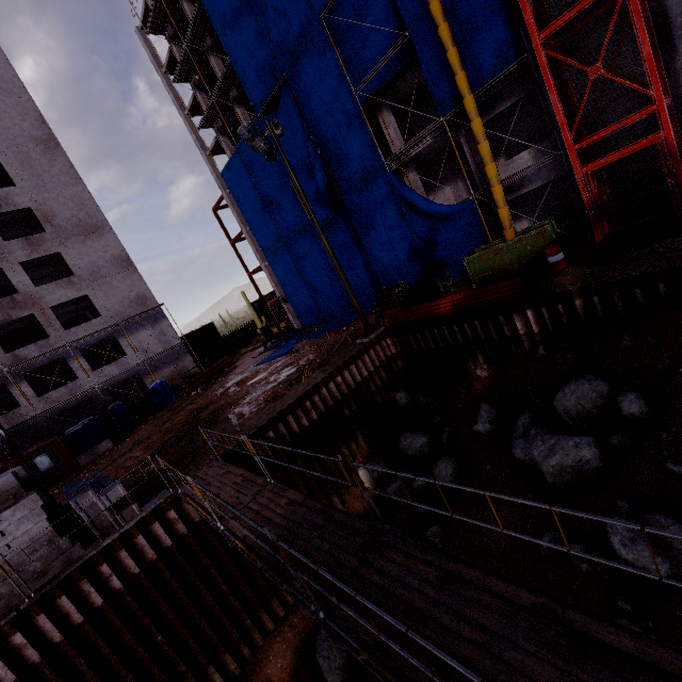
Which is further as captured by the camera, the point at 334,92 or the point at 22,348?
the point at 22,348

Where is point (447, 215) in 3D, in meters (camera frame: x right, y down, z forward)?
(5.70, -6.73, 18.33)

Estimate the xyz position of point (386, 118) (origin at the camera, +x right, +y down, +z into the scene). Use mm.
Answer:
(2675, -13123, 20141)

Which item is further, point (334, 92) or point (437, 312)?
point (334, 92)

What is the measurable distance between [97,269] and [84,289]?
2.15 metres

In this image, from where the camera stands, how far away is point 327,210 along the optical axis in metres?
23.6

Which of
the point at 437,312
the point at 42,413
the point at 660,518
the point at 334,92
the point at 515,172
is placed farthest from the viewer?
the point at 42,413

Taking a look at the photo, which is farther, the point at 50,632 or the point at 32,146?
the point at 32,146

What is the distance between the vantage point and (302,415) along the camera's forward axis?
46.1 feet

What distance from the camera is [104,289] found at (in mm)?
30672

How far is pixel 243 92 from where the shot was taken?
27.2m

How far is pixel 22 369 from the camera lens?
26656 millimetres

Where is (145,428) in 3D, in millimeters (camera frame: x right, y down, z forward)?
(-14076, 6328, 24547)

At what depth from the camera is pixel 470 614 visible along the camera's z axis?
146 inches

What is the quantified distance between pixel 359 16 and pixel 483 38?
7.06 meters

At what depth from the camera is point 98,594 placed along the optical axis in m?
9.43

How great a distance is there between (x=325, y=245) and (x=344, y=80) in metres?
9.82

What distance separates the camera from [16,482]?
9680 millimetres

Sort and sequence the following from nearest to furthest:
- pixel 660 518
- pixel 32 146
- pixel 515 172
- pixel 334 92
pixel 660 518 < pixel 515 172 < pixel 334 92 < pixel 32 146

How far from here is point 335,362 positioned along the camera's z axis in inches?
658

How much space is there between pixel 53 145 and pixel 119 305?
48.4ft

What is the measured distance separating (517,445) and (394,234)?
15.1 meters

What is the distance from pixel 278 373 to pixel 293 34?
19.6 m
